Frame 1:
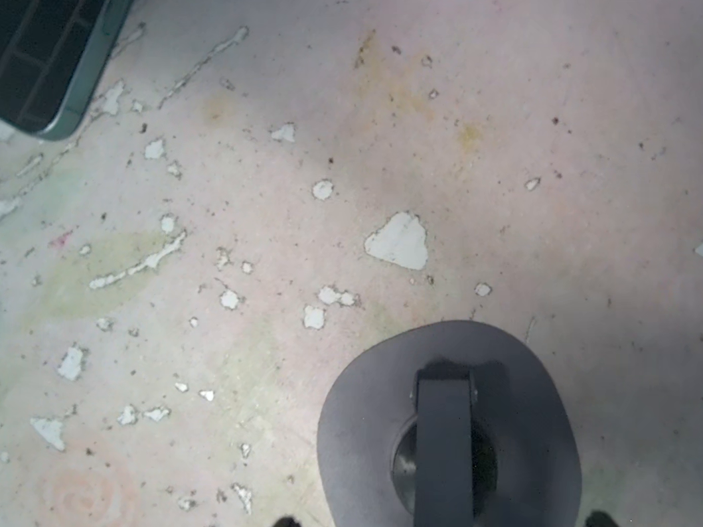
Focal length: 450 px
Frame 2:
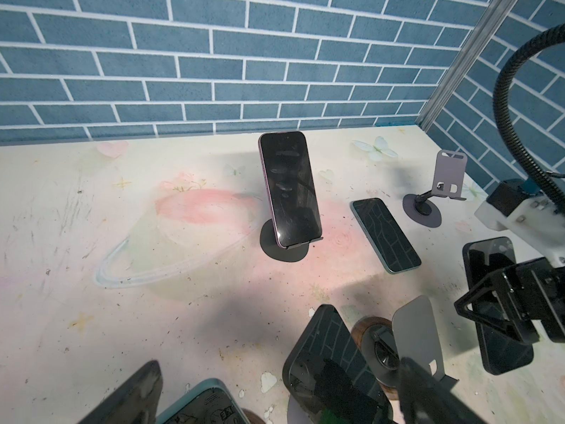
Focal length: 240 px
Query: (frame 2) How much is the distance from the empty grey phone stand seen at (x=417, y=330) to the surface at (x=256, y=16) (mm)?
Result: 513 millimeters
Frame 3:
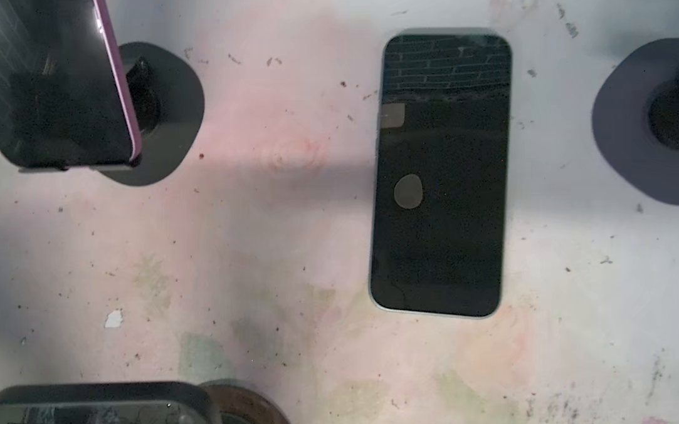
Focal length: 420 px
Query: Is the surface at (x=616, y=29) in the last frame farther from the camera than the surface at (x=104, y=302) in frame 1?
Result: yep
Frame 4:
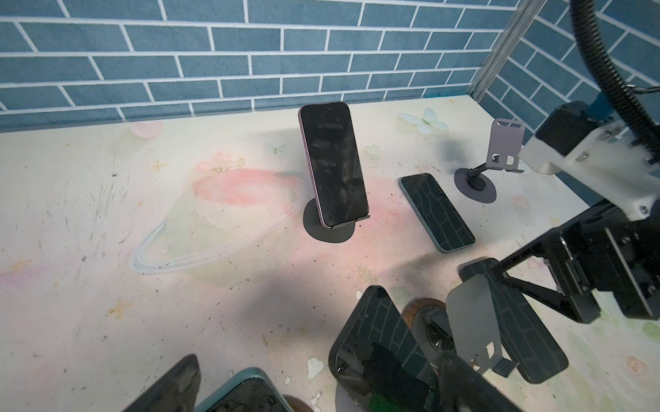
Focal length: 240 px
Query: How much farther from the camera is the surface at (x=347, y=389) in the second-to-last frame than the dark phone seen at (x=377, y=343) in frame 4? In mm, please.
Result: 56 millimeters
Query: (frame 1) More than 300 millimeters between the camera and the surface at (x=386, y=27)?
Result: nope
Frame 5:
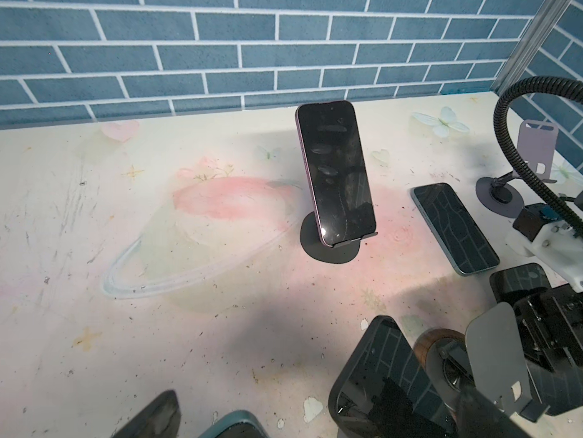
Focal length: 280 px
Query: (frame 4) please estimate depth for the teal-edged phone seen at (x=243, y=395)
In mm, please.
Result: 126 millimeters
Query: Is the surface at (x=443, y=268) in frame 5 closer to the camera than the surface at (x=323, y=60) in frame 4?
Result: yep
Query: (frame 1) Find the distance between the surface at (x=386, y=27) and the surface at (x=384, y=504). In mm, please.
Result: 147 millimeters
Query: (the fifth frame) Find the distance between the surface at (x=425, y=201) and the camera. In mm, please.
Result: 422 millimeters
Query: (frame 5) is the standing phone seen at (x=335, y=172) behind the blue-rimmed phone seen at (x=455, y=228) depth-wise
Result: nope
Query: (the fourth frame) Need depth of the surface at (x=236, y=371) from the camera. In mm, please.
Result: 245 millimeters
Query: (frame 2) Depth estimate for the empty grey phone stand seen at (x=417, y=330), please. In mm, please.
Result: 248 millimeters
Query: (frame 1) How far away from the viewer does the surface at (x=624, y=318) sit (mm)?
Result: 127 millimeters
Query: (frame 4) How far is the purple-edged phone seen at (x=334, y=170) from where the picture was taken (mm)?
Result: 318 millimeters
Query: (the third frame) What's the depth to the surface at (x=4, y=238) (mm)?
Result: 258 millimeters
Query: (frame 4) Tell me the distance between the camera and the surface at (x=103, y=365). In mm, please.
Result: 226 millimeters
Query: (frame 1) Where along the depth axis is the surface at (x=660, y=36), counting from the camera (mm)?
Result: 129 millimeters
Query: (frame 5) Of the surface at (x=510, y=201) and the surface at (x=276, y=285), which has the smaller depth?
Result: the surface at (x=276, y=285)
